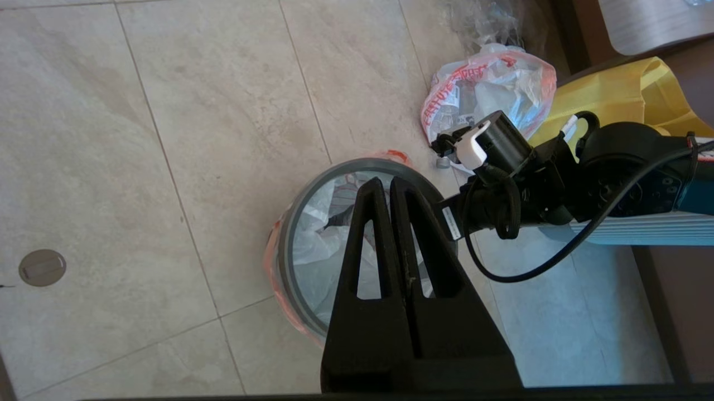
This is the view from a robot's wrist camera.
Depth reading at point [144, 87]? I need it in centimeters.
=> ~66.6 cm
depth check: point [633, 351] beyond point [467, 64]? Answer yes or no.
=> yes
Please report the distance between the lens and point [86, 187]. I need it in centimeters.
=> ~61.1 cm
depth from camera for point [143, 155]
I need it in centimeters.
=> ~64.9 cm
